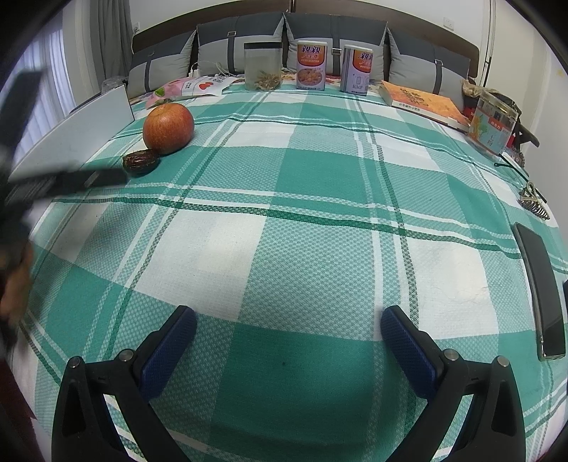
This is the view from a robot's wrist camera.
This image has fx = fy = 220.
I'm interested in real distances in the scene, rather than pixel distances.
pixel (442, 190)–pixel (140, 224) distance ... 0.284 metres
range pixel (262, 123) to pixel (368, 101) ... 0.259 metres
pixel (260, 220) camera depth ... 0.151 metres
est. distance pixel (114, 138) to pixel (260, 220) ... 0.412 metres
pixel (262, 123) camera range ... 0.259 metres
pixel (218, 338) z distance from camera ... 0.102 metres
